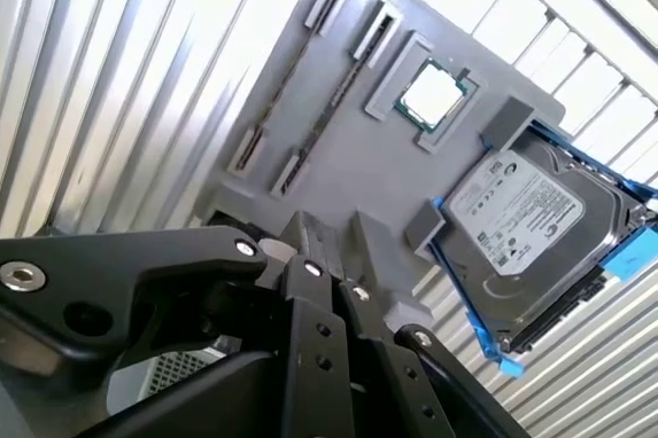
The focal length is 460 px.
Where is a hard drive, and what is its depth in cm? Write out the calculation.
Position in the image: (534, 216)
Endpoints: (467, 297), (595, 169)
Apparent size = sqrt((595 - 467)^2 + (297 - 169)^2) = 181 px
Real size ≈ 10.1 cm
Distance from the camera = focal length * real size / apparent size = 460 * 10.1 / 181 = 25.7 cm
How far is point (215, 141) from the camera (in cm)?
34.2
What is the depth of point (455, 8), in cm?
29.6
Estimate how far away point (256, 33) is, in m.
0.30
